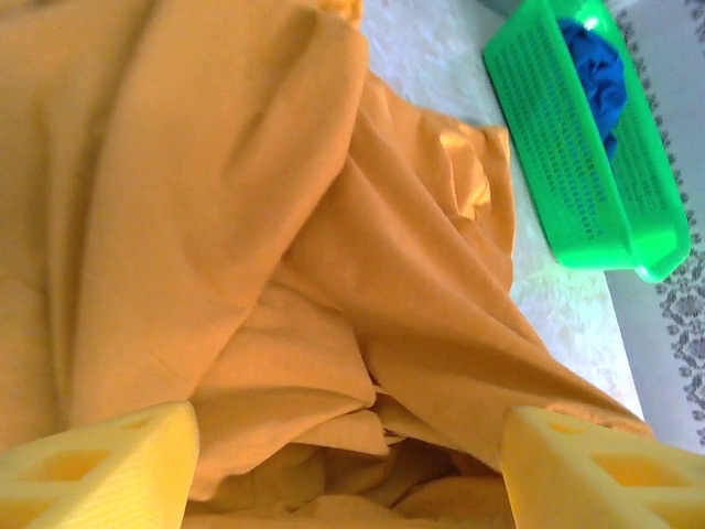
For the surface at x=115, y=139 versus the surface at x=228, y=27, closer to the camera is the surface at x=115, y=139.
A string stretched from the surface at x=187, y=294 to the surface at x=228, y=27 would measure 6.8 inches.
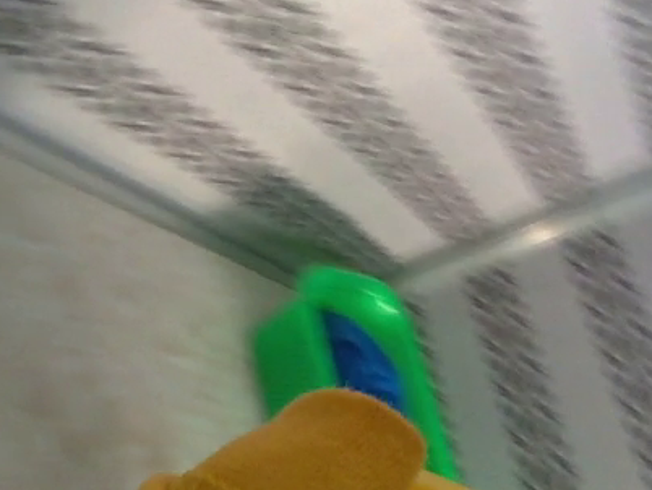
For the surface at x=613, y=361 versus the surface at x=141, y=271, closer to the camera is the surface at x=141, y=271.
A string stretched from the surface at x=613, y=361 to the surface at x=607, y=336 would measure 1.2 inches.
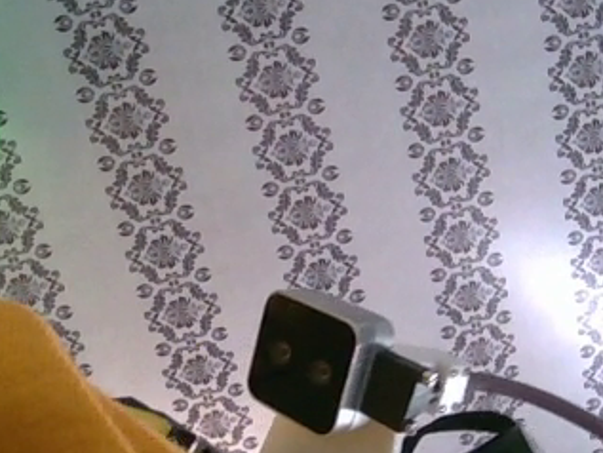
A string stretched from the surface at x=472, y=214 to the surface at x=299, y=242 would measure 6.4 inches.
